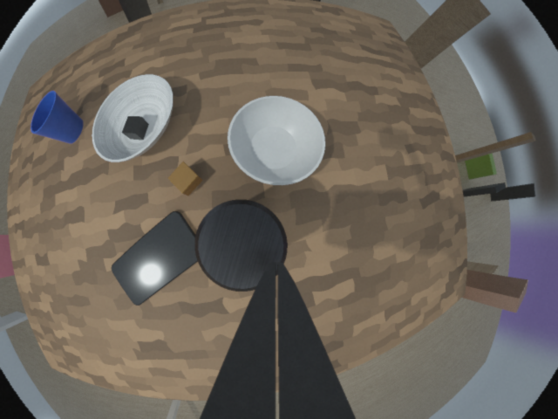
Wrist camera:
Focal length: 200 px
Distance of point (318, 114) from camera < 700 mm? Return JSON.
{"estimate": true}
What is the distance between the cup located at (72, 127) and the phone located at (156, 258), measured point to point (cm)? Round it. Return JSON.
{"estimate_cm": 28}
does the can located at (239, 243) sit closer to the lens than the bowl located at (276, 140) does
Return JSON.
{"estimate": true}
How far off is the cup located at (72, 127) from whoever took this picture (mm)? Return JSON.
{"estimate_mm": 186}
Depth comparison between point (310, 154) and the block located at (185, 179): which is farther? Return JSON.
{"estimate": "point (310, 154)"}
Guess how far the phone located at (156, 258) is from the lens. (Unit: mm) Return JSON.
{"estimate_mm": 226}
